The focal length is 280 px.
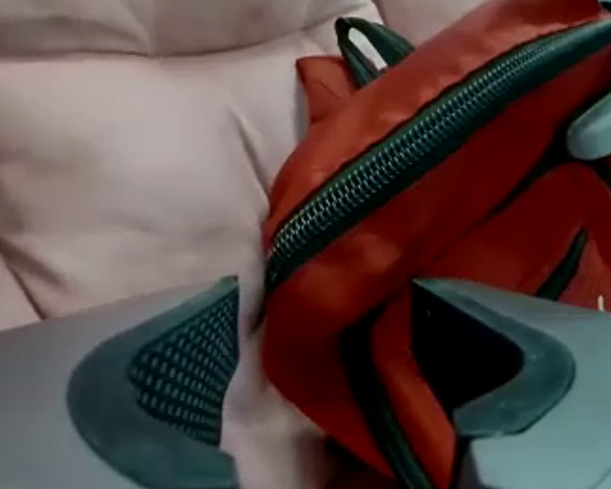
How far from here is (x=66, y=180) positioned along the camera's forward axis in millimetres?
87

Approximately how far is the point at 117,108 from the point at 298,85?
0.125 metres

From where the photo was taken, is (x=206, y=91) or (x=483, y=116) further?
(x=206, y=91)

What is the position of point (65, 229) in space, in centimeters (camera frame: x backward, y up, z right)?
(-8.9, 0.0, -8.6)

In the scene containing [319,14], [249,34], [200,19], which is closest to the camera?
[200,19]

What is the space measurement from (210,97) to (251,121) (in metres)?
0.030

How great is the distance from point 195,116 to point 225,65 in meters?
0.042

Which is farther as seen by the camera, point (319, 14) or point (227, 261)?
point (319, 14)

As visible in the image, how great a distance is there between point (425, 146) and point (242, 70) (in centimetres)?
11.8

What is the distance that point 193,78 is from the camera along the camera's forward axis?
4.85 inches

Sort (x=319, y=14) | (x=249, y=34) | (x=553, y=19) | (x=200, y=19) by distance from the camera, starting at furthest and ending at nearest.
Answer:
(x=319, y=14)
(x=249, y=34)
(x=200, y=19)
(x=553, y=19)

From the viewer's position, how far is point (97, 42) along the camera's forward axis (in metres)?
0.082

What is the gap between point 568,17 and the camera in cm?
7.0

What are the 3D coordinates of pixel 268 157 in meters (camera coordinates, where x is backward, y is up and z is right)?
(-0.167, 0.052, -0.023)

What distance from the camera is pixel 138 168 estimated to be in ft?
0.348

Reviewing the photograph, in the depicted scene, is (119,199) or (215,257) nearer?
(119,199)

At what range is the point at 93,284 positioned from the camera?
0.099m

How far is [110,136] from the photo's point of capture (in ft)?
0.314

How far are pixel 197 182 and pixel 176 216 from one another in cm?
1.9

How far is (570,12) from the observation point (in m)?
0.069

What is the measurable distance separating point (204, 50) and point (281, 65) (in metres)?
0.061

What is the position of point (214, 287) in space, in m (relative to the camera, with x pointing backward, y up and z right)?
(-0.088, -0.014, -0.027)

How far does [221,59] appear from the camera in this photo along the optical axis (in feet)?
0.446
